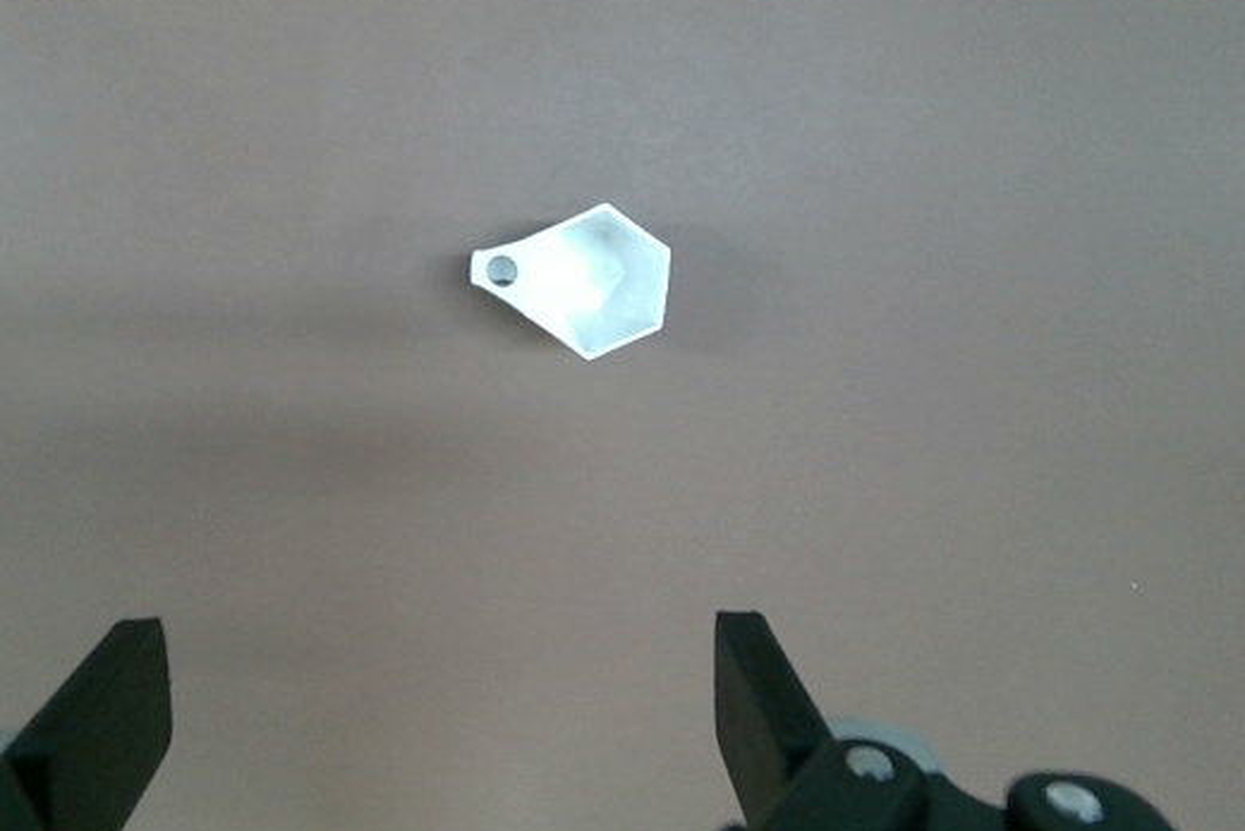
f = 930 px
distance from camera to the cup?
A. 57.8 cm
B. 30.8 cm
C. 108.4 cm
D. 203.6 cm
A.
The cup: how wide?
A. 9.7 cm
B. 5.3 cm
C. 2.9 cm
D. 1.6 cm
A.
